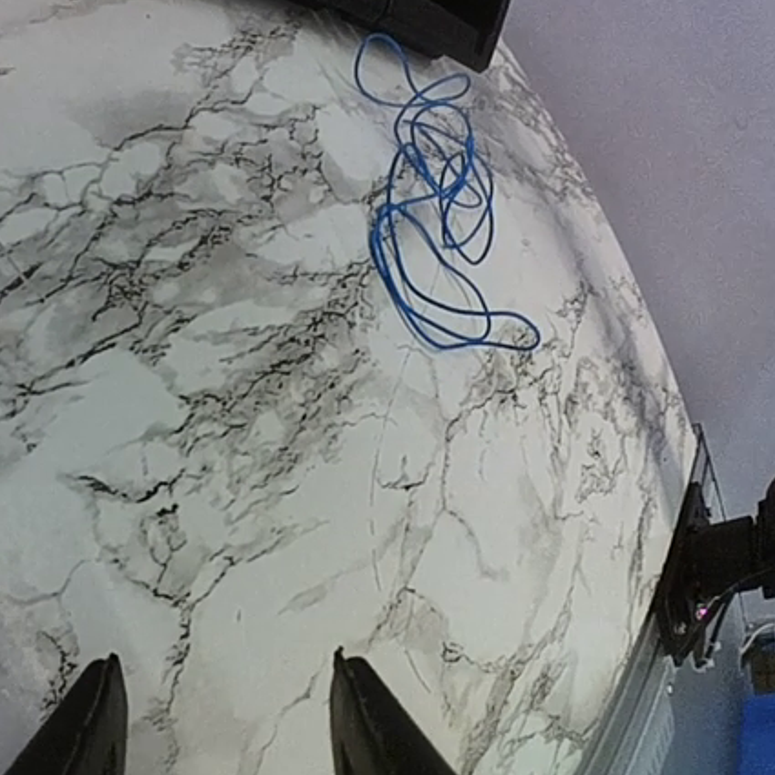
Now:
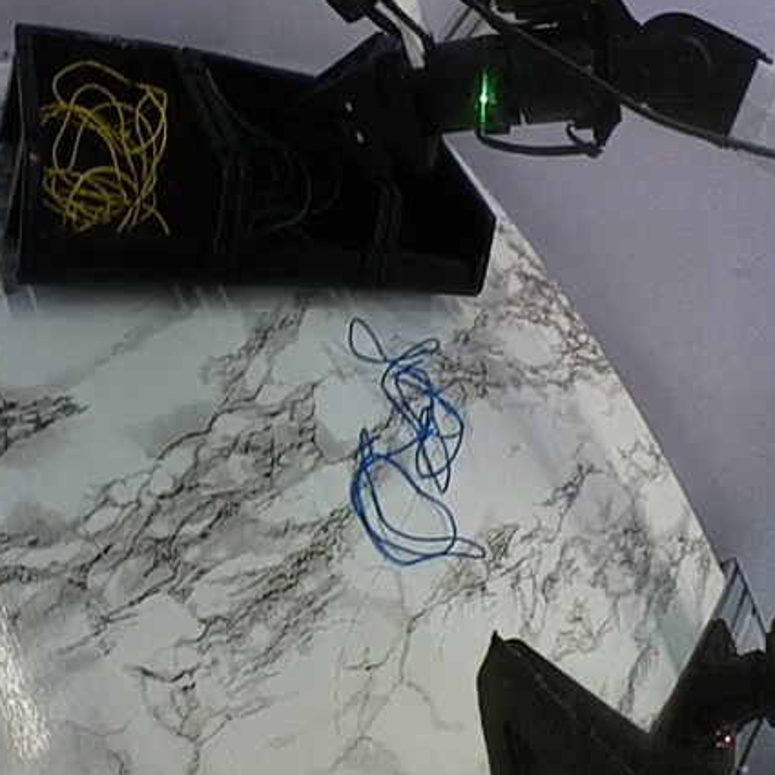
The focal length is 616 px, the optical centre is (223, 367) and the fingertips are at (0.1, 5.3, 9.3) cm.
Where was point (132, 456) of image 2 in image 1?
[74, 142]
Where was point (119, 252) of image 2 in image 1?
out of view
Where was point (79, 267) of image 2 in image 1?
out of view
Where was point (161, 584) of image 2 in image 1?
[119, 334]
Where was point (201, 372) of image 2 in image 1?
[174, 58]
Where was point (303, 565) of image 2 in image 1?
[320, 329]
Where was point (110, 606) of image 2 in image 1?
[34, 367]
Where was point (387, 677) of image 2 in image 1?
[428, 501]
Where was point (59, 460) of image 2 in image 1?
out of view
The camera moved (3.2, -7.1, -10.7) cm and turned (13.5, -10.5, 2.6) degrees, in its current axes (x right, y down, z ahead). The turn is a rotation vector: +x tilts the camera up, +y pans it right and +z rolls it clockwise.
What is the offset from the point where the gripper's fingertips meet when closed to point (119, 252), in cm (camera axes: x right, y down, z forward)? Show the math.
Match in image 1: out of view, so can't triangulate
Depth by eye: about 32.6 cm
Right of the camera = (x - centre x) * depth / focal length = (119 - 223) * 32.6 / 616 = -5.5 cm
Down from the camera = (y - centre y) * depth / focal length = (252 - 367) * 32.6 / 616 = -6.1 cm
From the fingertips = (right, down, depth) - fingertips = (-5.5, -6.1, 32.6) - (0.1, 5.3, 9.3) = (-5.6, -11.4, 23.3) cm
Is that point where the fingertips would close? no
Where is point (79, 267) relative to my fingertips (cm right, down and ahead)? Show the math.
Match in image 1: out of view, so can't triangulate
Depth by eye: about 31.8 cm
Right of the camera: about -7.6 cm
Down from the camera: about -5.3 cm
From the fingertips = (right, down, depth) - fingertips = (-7.6, -5.3, 31.8) - (0.1, 5.3, 9.3) = (-7.7, -10.6, 22.5) cm
Is that point where the fingertips would close? no
